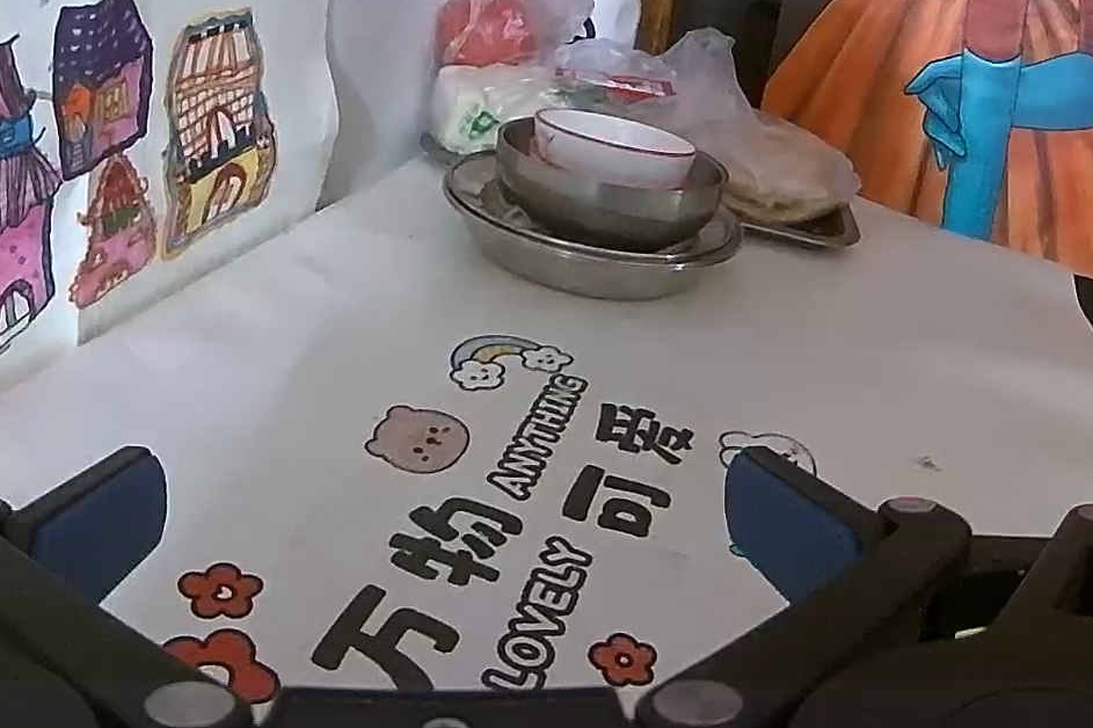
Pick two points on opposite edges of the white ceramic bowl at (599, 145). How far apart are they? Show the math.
Actual size ≈ 8.3 cm
Opposite edges: (534, 130), (690, 169)
Size in the image = sqrt((690 - 534)^2 + (169 - 130)^2) = 161 px
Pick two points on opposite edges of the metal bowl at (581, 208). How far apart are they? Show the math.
Actual size ≈ 11.8 cm
Opposite edges: (498, 169), (715, 212)
Size in the image = sqrt((715 - 498)^2 + (212 - 169)^2) = 221 px
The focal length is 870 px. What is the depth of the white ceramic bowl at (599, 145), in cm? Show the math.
Depth = focal length * actual size / size in the image = 870 * 8.3 / 161 = 44.9 cm
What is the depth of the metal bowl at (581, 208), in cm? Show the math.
Depth = focal length * actual size / size in the image = 870 * 11.8 / 221 = 46.5 cm
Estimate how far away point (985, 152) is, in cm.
85.4
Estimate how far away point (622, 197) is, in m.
0.428
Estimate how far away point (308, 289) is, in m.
0.400
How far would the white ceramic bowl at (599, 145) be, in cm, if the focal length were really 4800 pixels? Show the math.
Depth = focal length * actual size / size in the image = 4800 * 8.3 / 161 = 247.5 cm
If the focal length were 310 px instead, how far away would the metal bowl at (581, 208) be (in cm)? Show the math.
Depth = focal length * actual size / size in the image = 310 * 11.8 / 221 = 16.6 cm
